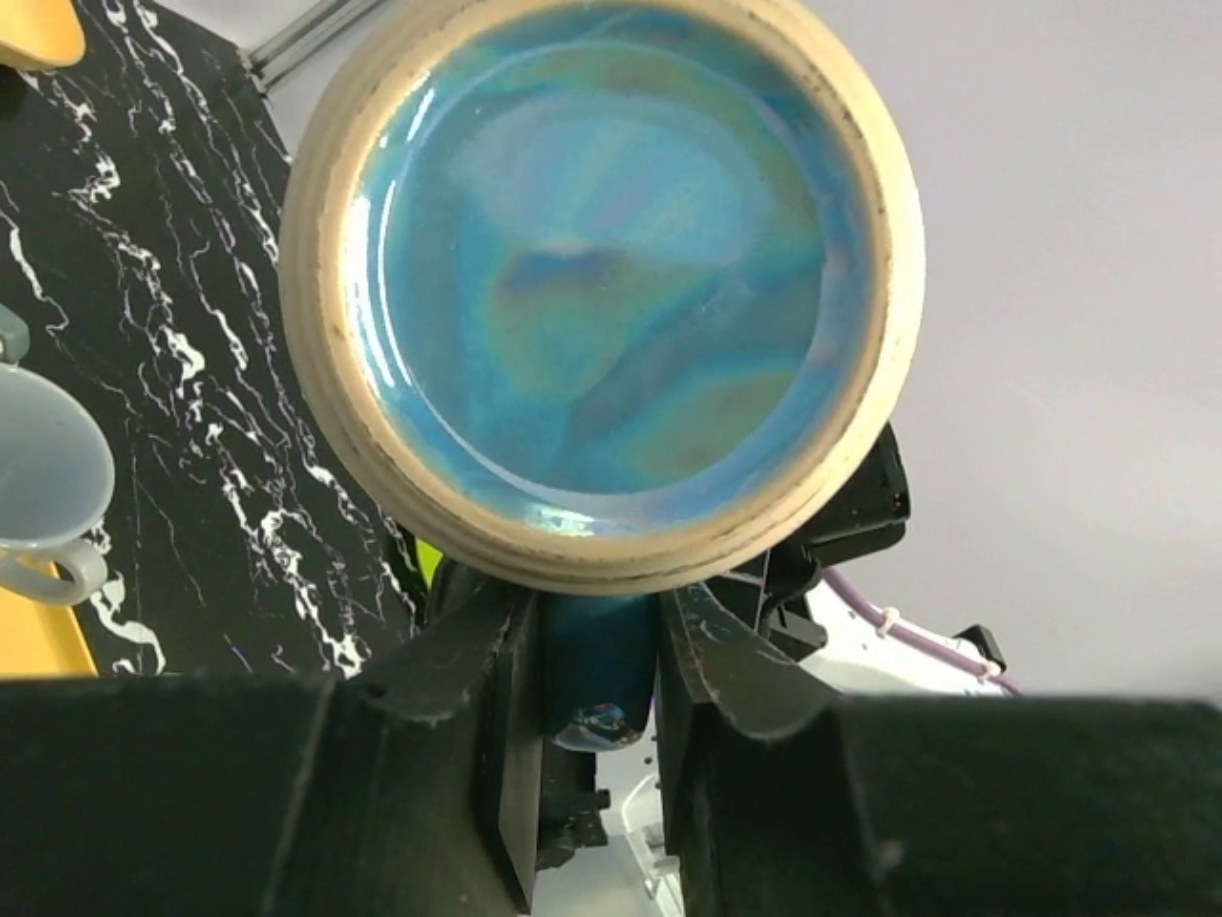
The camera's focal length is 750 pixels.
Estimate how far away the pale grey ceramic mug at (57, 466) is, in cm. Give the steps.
Real size ≈ 9.9 cm
Edges: (57, 386), (57, 604)
Apparent size = 604 − 386 = 218 px
Depth = focal length × real size / apparent size = 750 × 9.9 / 218 = 34.1 cm
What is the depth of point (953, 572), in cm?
74.3
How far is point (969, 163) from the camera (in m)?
0.68
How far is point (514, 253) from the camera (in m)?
0.10
